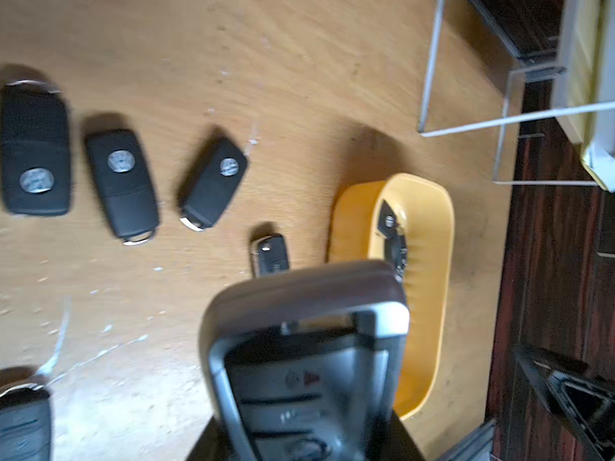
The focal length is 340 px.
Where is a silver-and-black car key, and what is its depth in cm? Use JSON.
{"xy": [208, 196], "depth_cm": 25.6}
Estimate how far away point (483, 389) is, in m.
0.736
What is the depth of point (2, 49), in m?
0.185
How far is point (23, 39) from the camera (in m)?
0.191
